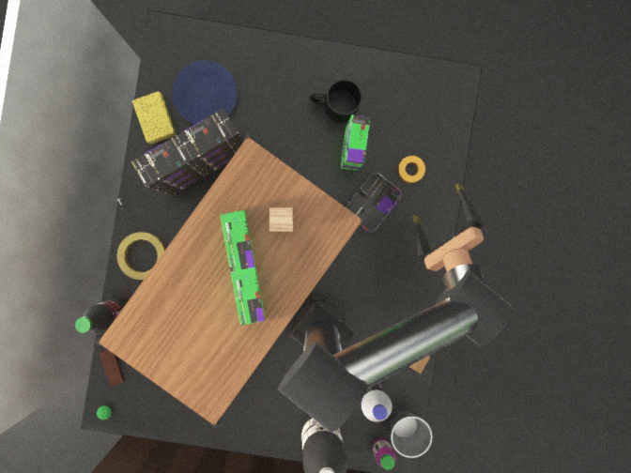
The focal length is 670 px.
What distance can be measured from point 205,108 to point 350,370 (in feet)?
2.652

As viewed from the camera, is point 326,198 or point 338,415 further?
point 326,198

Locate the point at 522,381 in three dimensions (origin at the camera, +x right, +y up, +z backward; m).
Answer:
(0.680, -0.476, -2.199)

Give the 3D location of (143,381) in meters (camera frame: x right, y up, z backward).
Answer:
(-0.400, -0.337, -1.544)

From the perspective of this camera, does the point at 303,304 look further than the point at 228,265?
Yes

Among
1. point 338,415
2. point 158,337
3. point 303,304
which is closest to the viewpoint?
point 338,415

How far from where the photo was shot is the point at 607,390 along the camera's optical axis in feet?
7.246

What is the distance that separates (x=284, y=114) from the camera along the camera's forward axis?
1.557 metres

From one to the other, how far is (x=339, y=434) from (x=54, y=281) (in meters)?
0.792

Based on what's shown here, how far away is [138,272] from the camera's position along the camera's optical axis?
1.520m

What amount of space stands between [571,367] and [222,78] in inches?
58.33

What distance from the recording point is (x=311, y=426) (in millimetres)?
1459

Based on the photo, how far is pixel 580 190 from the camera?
220.7 cm

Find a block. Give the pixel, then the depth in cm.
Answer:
[112, 368], 152.6 cm

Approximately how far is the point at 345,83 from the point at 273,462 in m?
1.197

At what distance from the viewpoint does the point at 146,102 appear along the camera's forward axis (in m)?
1.506

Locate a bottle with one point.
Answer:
(100, 316)

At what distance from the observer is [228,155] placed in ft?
4.783

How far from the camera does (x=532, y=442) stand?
7.216ft
